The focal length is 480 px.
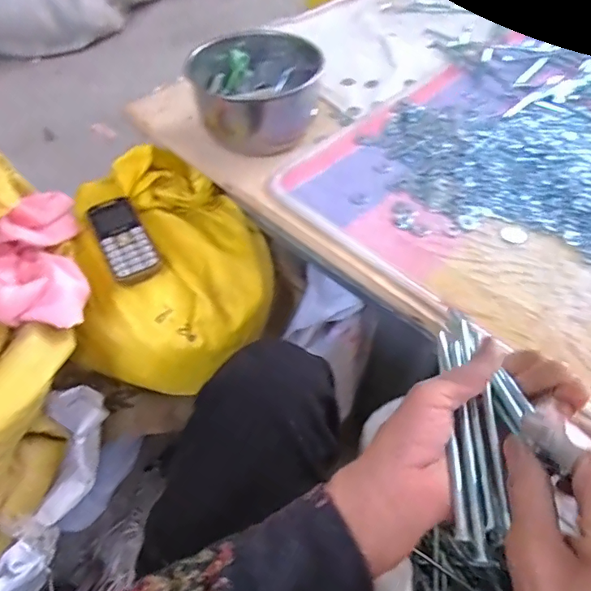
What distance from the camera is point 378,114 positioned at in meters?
0.668

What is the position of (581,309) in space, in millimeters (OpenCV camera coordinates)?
(271, 13, 456)

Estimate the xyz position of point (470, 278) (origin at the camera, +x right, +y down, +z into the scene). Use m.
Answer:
(0.174, -0.017, 0.479)

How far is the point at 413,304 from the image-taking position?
472 millimetres

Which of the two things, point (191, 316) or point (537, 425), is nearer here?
point (537, 425)

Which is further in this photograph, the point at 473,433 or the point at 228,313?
the point at 228,313

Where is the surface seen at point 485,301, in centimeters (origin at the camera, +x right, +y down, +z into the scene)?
(18.3, 0.6, 46.3)

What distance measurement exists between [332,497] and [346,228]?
0.980 ft

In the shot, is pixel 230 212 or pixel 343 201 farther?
pixel 230 212

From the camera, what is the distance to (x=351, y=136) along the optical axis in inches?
24.87

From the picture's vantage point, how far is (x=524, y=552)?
0.240 metres

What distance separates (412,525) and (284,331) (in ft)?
1.380

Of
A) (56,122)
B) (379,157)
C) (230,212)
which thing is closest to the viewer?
(379,157)

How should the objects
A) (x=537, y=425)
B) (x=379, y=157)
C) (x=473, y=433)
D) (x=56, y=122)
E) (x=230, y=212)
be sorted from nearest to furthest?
(x=537, y=425), (x=473, y=433), (x=379, y=157), (x=230, y=212), (x=56, y=122)

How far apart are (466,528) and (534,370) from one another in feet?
0.367

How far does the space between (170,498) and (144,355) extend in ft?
0.615

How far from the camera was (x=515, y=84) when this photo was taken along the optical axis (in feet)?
2.301

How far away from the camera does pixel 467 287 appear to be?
473 mm

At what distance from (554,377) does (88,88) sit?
1.841 metres

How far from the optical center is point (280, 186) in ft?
1.871

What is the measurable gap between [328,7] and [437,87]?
33.7 cm

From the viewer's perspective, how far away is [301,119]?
0.608m

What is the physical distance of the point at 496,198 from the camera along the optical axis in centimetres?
54.5
